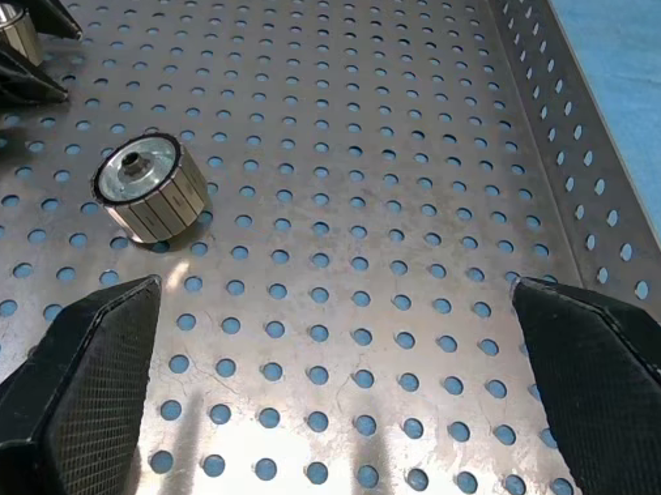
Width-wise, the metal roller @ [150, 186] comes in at 1.3 inches.
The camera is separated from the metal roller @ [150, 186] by 6.9 inches.
